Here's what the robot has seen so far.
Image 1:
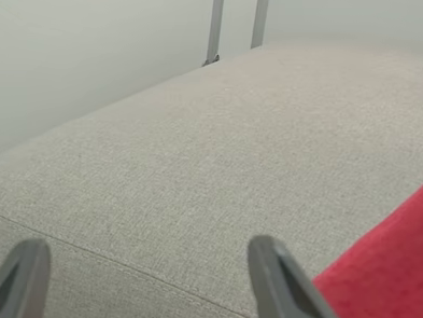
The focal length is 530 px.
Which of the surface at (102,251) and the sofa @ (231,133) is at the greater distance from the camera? sofa @ (231,133)
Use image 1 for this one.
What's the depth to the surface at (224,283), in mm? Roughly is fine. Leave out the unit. 372
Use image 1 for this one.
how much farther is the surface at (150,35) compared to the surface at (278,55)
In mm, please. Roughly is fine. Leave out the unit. 289
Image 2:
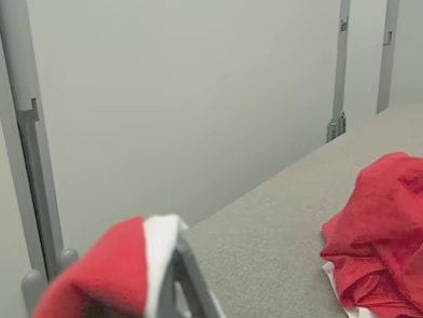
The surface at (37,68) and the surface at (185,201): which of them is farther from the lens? surface at (185,201)
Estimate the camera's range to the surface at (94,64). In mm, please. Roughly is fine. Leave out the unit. 846
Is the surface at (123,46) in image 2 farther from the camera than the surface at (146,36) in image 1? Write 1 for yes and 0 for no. 0
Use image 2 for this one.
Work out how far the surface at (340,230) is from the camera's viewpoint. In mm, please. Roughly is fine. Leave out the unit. 511
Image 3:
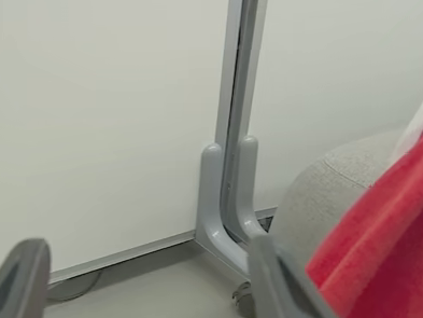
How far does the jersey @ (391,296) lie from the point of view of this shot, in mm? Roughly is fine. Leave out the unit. 172
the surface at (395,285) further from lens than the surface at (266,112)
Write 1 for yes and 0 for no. 0
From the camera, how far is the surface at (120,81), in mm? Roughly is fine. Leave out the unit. 749
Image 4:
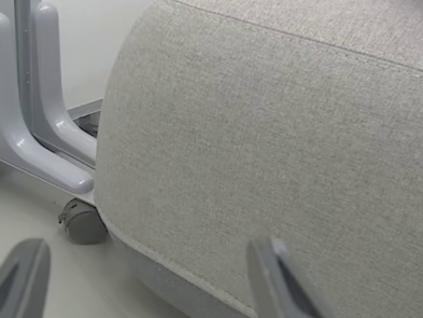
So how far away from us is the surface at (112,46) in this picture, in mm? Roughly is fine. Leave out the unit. 835
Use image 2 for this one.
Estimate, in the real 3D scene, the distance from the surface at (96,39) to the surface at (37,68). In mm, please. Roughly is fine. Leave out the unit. 121
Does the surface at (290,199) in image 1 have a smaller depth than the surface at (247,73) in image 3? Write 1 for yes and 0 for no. 1
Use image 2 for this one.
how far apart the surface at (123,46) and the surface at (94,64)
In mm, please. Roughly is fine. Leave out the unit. 74
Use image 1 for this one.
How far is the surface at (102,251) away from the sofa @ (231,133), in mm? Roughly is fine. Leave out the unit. 226
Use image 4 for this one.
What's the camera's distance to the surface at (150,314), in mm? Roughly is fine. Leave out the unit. 572
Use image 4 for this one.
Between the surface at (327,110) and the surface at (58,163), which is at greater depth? surface at (58,163)
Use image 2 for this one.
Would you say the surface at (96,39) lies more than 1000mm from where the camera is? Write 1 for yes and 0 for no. 0
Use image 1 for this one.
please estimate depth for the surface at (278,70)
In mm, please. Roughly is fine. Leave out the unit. 853
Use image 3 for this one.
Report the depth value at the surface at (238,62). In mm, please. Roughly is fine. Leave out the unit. 869
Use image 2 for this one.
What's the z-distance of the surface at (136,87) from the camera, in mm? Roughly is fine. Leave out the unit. 936
